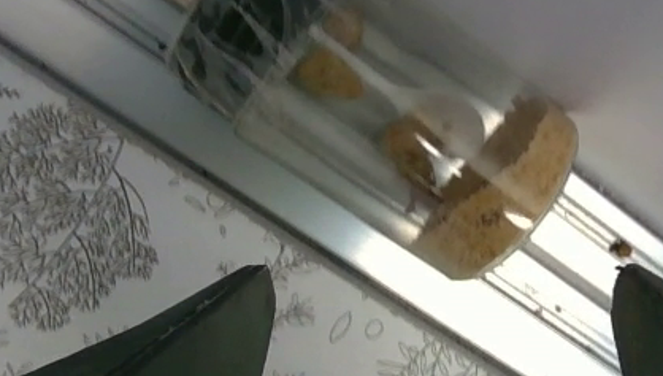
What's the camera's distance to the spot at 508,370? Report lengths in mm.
roughly 244 mm
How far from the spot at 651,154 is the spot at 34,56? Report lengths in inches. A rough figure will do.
roughly 7 in
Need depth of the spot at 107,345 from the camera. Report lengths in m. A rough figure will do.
roughly 0.10 m
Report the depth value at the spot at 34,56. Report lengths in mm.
roughly 215 mm
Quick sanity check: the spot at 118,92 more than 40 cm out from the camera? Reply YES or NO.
NO
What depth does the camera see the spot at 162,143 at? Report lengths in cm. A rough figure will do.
roughly 22 cm
